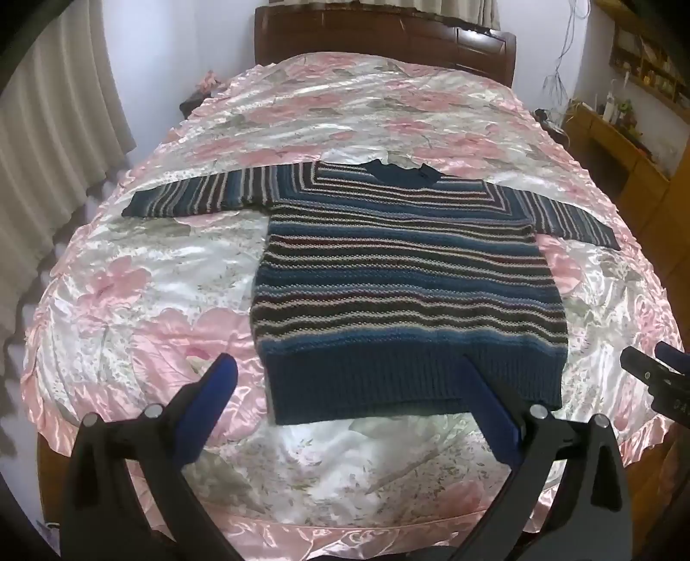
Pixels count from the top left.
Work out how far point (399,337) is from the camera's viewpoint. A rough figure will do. 32 cm
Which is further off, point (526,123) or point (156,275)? Point (526,123)
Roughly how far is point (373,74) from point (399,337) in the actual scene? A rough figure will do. 137 cm
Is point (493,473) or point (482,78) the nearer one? Point (493,473)
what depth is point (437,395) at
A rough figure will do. 28 cm
